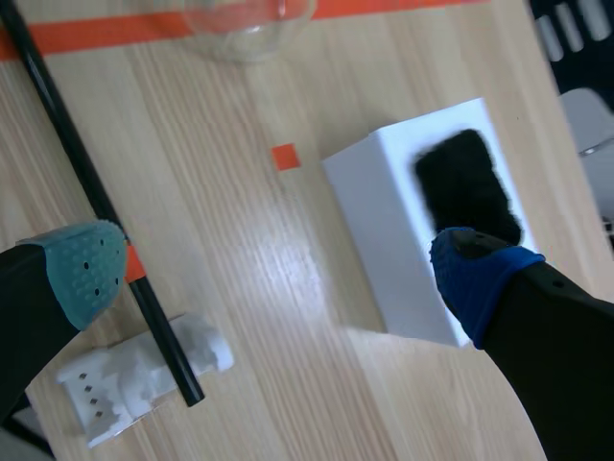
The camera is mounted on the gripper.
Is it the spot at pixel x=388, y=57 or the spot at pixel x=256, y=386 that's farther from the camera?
The spot at pixel x=388, y=57

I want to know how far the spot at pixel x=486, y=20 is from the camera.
42.4 centimeters

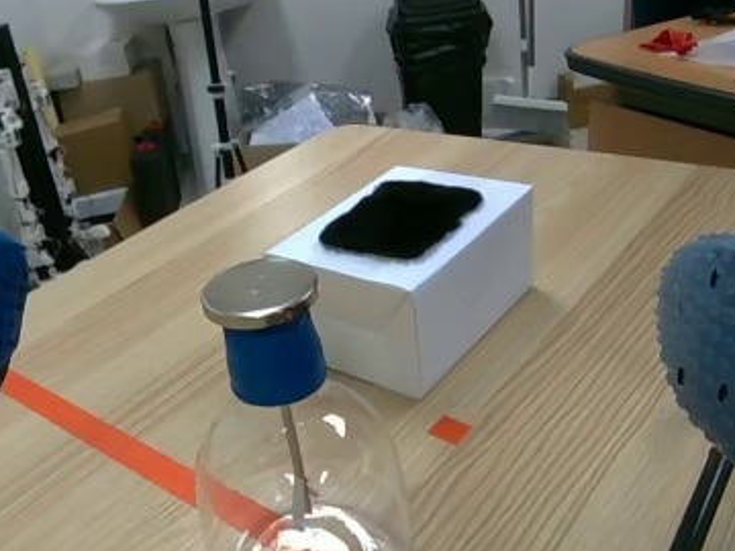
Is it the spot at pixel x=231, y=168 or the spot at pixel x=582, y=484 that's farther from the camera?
The spot at pixel x=231, y=168

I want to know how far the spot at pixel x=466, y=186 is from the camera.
56.1 centimeters

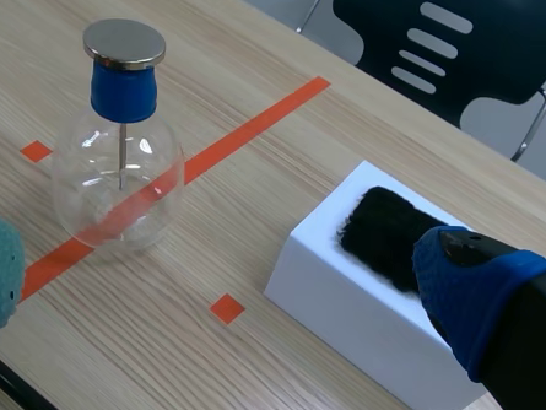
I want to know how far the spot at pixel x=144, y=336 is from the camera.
32.5 centimeters

